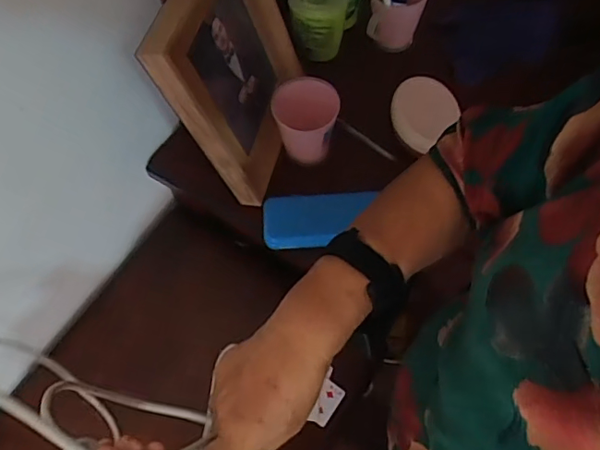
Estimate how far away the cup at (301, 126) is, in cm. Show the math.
Opposite edges: (305, 76), (305, 165)
Actual span ≈ 12.9 cm
Span in the image = 165 - 76 = 89 px
Focal length ≈ 530 px
Distance from the camera = focal length * actual span / span in the image = 530 * 12.9 / 89 = 76.8 cm
